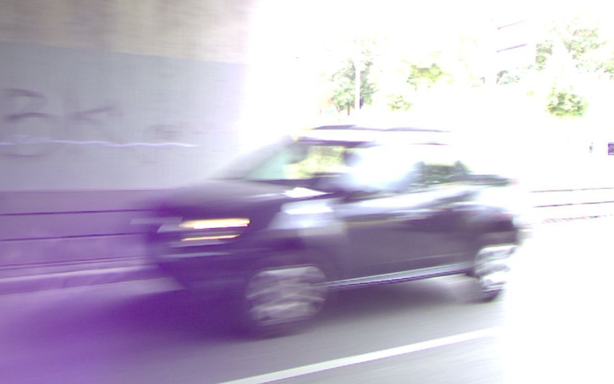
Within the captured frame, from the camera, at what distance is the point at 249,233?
18.1ft

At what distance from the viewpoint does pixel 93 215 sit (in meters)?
7.03

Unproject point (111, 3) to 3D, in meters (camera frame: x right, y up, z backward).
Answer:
(-2.88, 2.68, -9.44)

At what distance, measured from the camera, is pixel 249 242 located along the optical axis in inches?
222

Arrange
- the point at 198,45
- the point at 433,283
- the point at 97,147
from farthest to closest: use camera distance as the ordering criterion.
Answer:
the point at 198,45 > the point at 97,147 > the point at 433,283

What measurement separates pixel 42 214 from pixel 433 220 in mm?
3909

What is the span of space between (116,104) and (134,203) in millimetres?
2796

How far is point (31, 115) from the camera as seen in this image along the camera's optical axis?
8.82 metres

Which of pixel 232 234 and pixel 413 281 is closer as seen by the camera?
pixel 232 234

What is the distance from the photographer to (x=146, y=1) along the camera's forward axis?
9852 mm

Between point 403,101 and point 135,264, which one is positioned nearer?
point 135,264

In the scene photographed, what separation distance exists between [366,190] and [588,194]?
29.8ft

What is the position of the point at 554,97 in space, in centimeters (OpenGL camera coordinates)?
(1955, 740, -5722)

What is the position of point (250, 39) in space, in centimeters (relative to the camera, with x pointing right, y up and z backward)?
(-97, 248, -1120)

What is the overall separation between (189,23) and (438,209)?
5745mm

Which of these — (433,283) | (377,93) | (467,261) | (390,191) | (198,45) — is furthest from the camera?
(377,93)

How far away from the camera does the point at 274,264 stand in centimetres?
534

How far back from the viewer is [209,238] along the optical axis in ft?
18.8

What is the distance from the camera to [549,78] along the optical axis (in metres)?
56.8

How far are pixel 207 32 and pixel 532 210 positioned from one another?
5698 millimetres

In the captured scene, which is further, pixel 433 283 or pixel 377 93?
pixel 377 93

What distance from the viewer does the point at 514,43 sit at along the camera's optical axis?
15439 millimetres

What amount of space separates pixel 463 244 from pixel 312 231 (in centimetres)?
208
